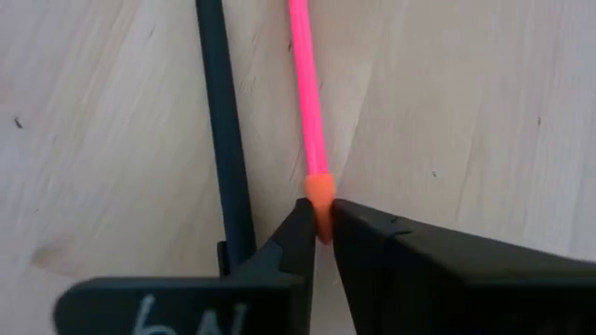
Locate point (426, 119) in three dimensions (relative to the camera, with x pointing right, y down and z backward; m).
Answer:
(0.049, -0.018, -0.115)

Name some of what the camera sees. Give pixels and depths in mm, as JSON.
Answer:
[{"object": "pink pencil", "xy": [306, 93], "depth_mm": 104}, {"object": "black pencil", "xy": [224, 140], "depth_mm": 102}]

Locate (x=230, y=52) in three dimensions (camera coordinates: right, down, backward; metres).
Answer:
(-0.025, -0.042, -0.112)

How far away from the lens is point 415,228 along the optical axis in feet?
0.225

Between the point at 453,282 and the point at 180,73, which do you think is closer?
the point at 453,282

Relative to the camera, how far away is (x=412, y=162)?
112 millimetres

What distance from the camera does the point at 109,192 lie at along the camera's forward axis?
10.2cm

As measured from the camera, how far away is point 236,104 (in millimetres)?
106

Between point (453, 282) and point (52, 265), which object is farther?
point (52, 265)

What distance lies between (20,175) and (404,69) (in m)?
0.141

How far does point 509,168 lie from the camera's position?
115 mm

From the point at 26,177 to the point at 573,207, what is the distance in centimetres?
19.8

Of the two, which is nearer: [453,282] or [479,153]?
[453,282]

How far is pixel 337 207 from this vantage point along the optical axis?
9.5 centimetres

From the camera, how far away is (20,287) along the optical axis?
0.096 metres

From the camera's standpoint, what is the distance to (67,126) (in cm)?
10.4

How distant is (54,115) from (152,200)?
45 millimetres
